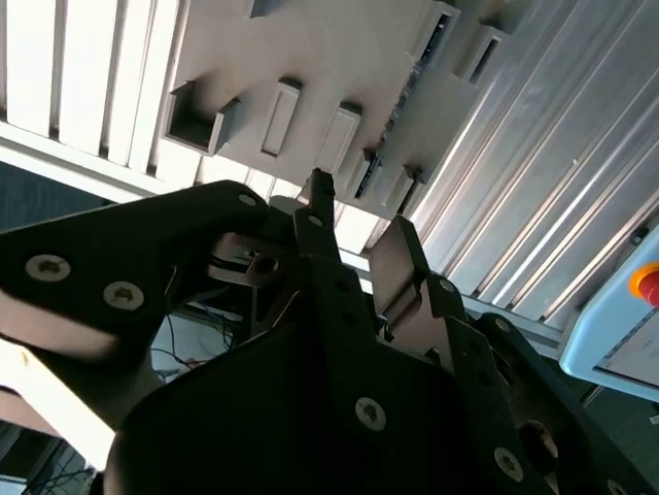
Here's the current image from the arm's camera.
Q1. Let me know the depth of pixel (229, 182). Report lengths in inches. Answer in a sentence.
A1. In camera coordinates, pixel (229, 182) has a depth of 4.5 inches.

Q2. Let me know the depth of pixel (532, 226). Report lengths in inches. Answer in a sentence.
A2. In camera coordinates, pixel (532, 226) has a depth of 14.0 inches.

Q3. Let me know the depth of pixel (611, 288). Report lengths in inches. Answer in a sentence.
A3. In camera coordinates, pixel (611, 288) has a depth of 13.7 inches.

Q4. Let me know the depth of pixel (376, 418). Report lengths in inches. Answer in a sentence.
A4. In camera coordinates, pixel (376, 418) has a depth of 2.7 inches.

Q5. Let me know the depth of pixel (41, 282). Report lengths in inches. Answer in a sentence.
A5. In camera coordinates, pixel (41, 282) has a depth of 2.6 inches.

Q6. Let me know the depth of pixel (316, 259). Report lengths in inches. Answer in a sentence.
A6. In camera coordinates, pixel (316, 259) has a depth of 3.9 inches.

Q7. Can you tell how far pixel (356, 83) is from the camera, in inches? Answer in a sentence.
A7. Looking through the camera, pixel (356, 83) is about 11.5 inches away.

